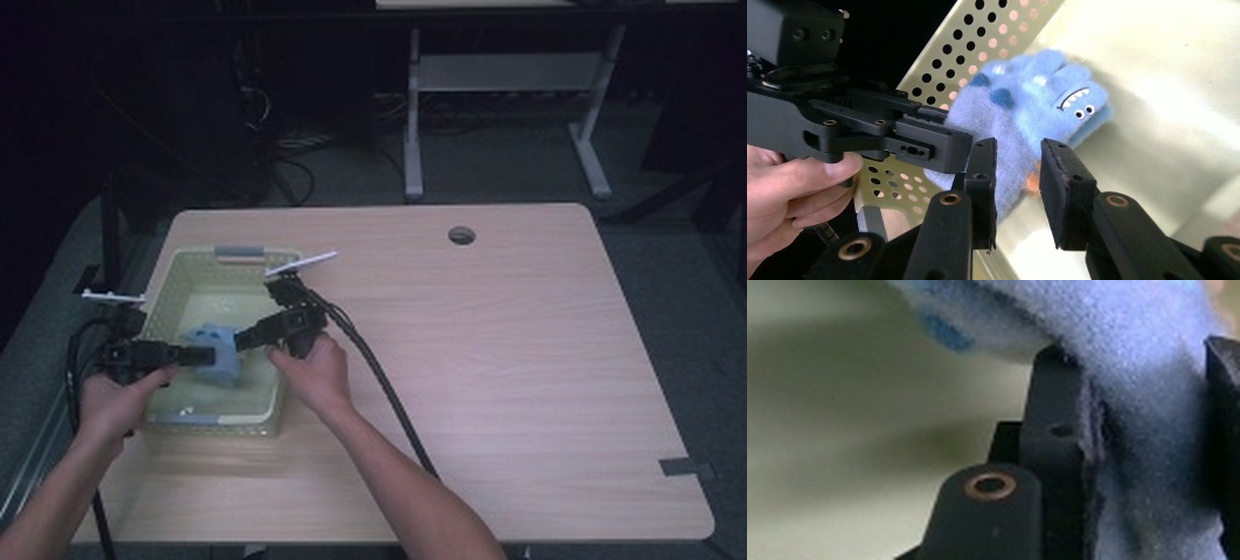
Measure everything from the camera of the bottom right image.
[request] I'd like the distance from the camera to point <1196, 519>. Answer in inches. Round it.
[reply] 4 in
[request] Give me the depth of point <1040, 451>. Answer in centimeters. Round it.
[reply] 7 cm
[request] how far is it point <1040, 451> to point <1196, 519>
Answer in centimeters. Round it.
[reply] 4 cm
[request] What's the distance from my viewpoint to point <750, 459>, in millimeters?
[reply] 145 mm
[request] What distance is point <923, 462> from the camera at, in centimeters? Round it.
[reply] 16 cm
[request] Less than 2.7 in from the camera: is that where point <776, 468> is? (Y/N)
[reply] N
